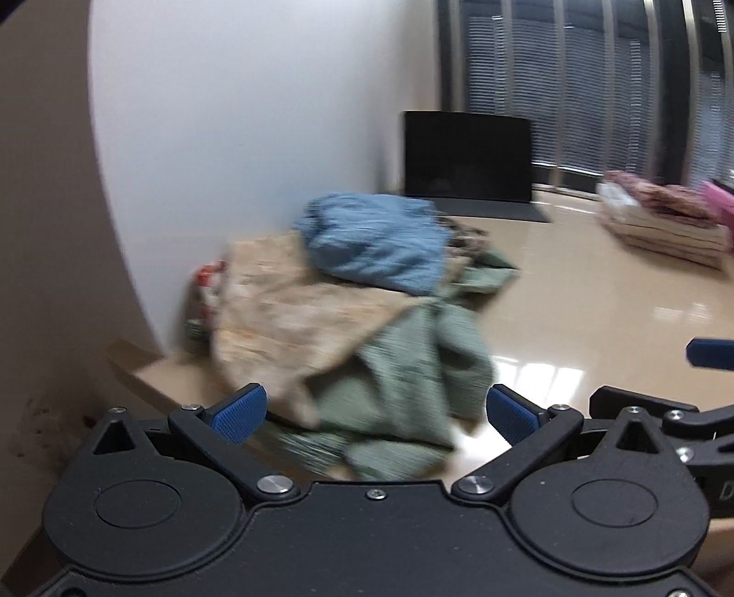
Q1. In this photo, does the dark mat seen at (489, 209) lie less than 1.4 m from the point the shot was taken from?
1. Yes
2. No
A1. 1

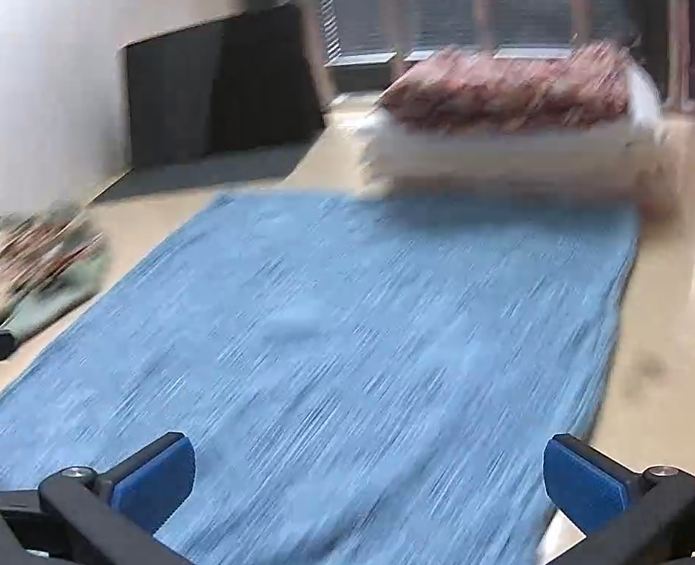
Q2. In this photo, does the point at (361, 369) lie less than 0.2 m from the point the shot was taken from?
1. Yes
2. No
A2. 2

